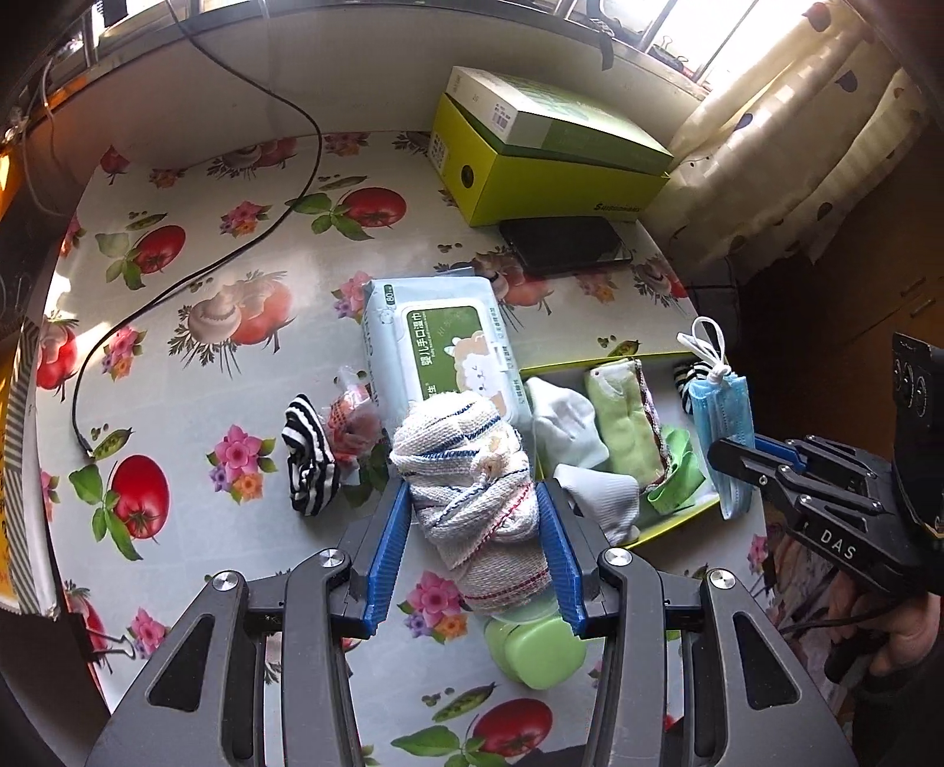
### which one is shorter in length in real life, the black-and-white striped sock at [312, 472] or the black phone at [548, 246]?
the black-and-white striped sock

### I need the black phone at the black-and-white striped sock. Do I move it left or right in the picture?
left

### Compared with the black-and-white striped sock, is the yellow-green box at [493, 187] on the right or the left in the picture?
right

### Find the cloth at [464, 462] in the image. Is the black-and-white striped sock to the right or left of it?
left

